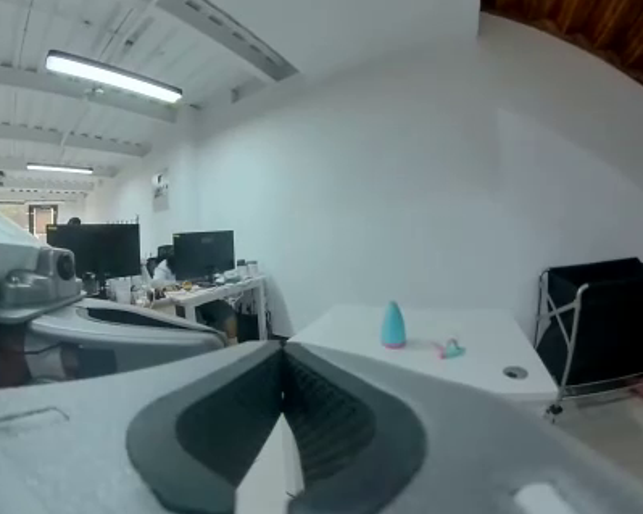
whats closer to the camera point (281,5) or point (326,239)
point (281,5)

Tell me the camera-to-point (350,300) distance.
2.03 metres

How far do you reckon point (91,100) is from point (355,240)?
3.15 metres

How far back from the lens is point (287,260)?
2.25 metres

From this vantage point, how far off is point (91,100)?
1.57 metres

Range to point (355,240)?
1.93 metres

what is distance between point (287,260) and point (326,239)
0.45 metres

